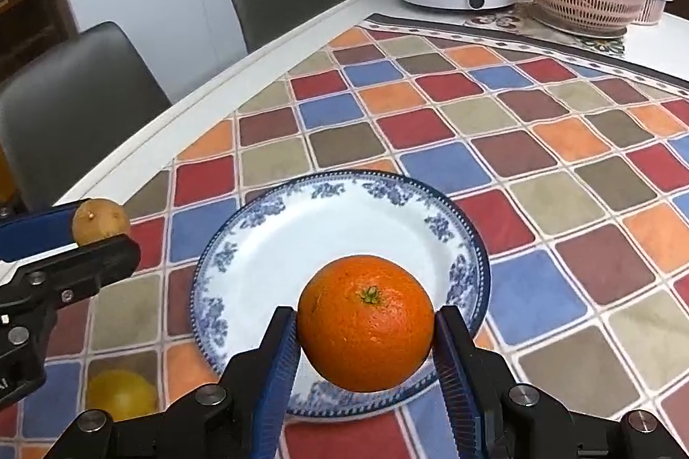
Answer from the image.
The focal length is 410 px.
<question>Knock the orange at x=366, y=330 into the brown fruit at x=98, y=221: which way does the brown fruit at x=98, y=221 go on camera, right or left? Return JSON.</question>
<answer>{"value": "left"}</answer>
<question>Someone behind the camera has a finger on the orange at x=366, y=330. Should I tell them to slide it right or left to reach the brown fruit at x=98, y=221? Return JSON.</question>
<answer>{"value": "left"}</answer>
